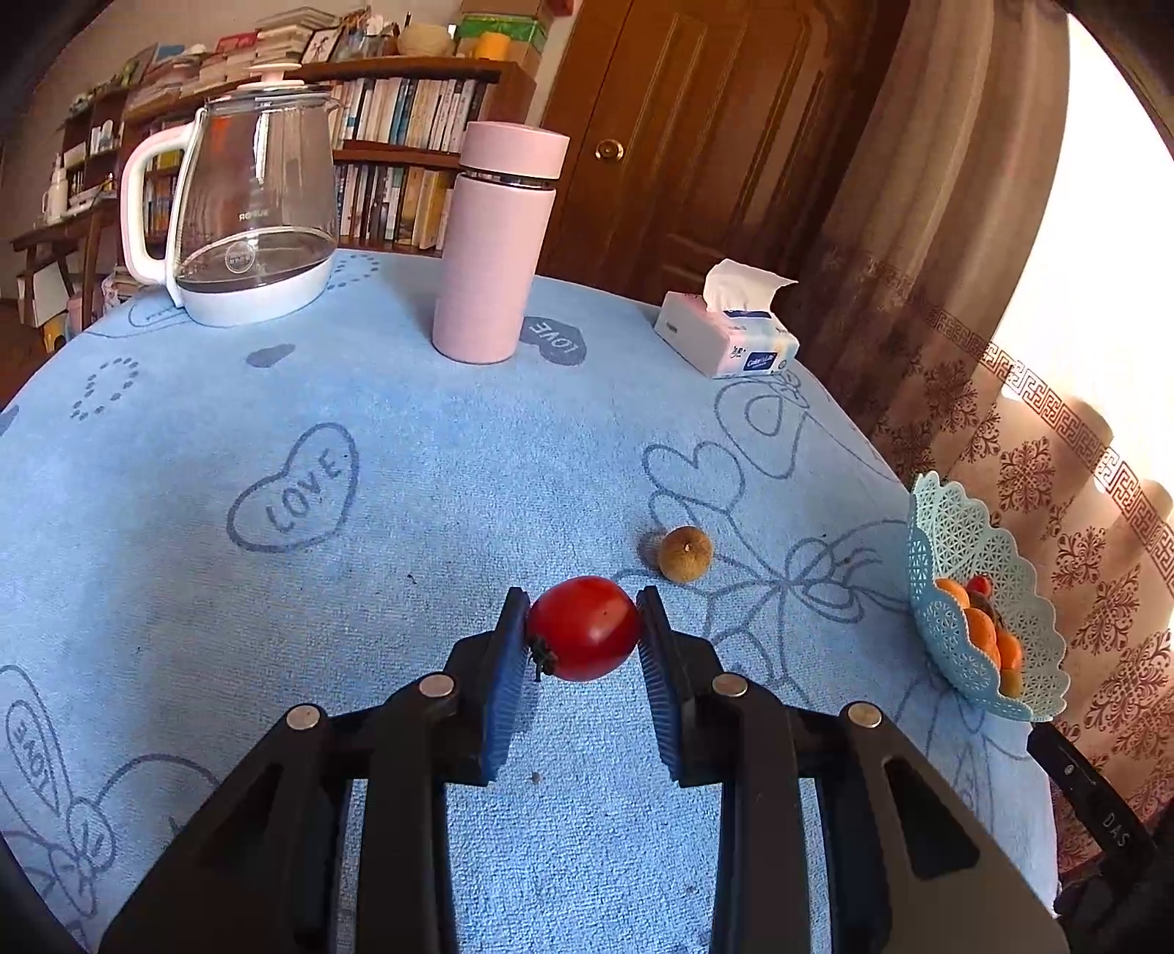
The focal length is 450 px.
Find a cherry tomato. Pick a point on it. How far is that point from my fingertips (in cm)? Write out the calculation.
Where the fingertips would meet: pixel (582, 601), depth ≈ 13.1 cm
Cherry tomato: pixel (582, 627), depth ≈ 10.3 cm
Forward = object depth - fingertip depth = 10.3 - 13.1 = -2.8 cm
Right of the fingertips ≈ 0.0 cm
Down from the fingertips ≈ -0.1 cm
Total distance = sqrt(forward^2 + right^2 + down^2) = sqrt((-2.8)^2 + 0.0^2 + (-0.1)^2) = 2.8 cm
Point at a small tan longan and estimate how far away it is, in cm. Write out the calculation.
Position in the image: (685, 554)
Edge pixels: (663, 575), (705, 533)
Size in the image = sqrt((705 - 663)^2 + (575 - 533)^2) = 59 px
Actual size ≈ 2.7 cm
Distance = focal length * actual size / size in the image = 450 * 2.7 / 59 = 20.6 cm
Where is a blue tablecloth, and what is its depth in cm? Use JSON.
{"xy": [367, 587], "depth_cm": 15.9}
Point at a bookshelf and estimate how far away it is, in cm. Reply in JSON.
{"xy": [411, 131], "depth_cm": 81.1}
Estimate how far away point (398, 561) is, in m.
0.172
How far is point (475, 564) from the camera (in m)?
0.183
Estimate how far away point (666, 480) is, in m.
0.258
